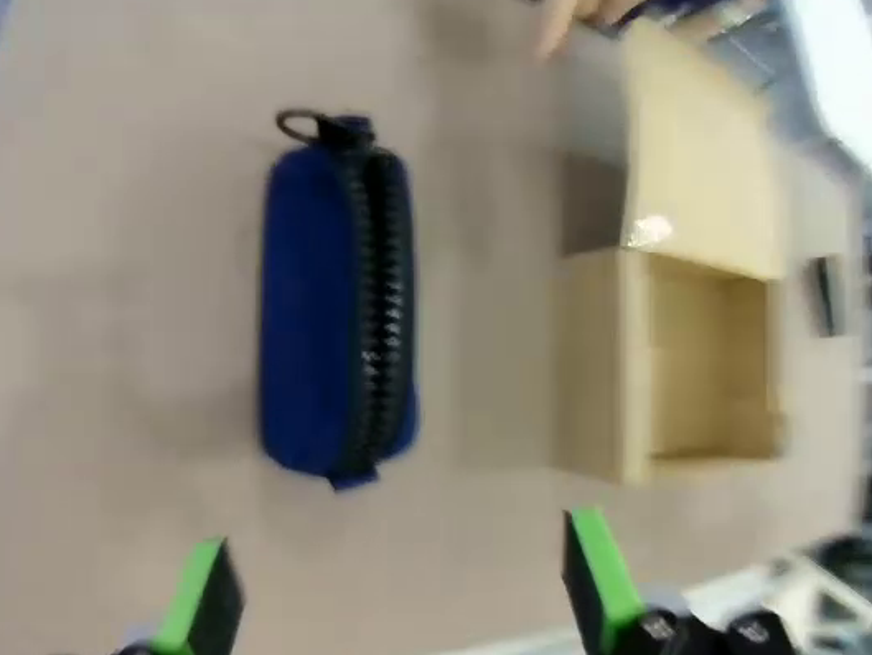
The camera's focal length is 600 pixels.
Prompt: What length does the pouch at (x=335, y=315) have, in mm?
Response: about 216 mm

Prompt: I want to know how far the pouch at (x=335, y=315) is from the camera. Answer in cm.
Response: about 32.9 cm

